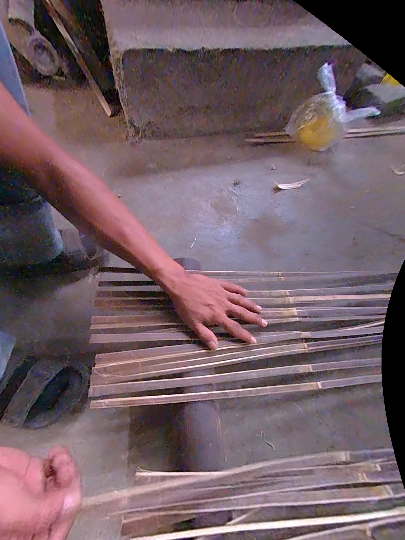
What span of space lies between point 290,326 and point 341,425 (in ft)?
0.658

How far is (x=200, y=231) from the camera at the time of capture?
48.8 cm

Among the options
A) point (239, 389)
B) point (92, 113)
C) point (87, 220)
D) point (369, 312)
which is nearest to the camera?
point (87, 220)

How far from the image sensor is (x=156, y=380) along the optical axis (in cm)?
26.9

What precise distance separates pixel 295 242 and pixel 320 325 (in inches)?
8.60

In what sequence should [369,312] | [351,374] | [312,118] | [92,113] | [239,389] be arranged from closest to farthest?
1. [239,389]
2. [351,374]
3. [369,312]
4. [312,118]
5. [92,113]

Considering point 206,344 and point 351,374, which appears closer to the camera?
point 206,344

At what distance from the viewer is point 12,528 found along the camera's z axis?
0.485 feet

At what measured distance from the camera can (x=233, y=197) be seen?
0.542 m

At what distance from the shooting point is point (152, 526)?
8.18 inches

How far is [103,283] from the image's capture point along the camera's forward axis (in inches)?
12.45

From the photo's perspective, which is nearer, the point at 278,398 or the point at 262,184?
the point at 278,398

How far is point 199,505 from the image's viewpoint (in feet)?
0.726

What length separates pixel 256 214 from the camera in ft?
1.710

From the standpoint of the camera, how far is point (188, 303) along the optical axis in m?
0.286

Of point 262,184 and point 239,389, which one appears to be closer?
point 239,389

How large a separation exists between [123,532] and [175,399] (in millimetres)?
129

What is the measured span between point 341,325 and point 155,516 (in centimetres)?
39.6

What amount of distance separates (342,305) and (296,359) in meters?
0.156

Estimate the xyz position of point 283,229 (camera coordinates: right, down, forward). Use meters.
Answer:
(0.216, -0.107, 0.492)

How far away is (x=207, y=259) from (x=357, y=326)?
0.332m

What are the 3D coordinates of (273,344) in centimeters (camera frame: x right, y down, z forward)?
(12.6, 13.2, 32.4)

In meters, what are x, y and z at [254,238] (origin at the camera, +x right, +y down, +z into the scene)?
(0.137, -0.083, 0.486)
